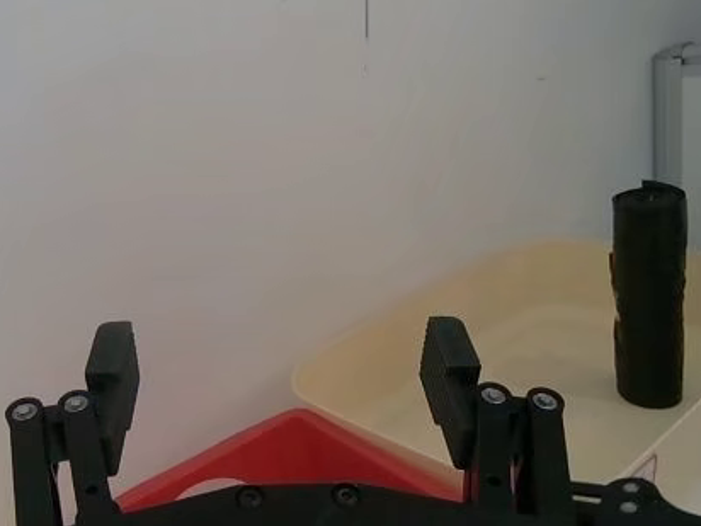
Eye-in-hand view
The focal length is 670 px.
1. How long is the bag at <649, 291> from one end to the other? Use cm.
approx. 16.9 cm
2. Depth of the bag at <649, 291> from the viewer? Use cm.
approx. 46.9 cm
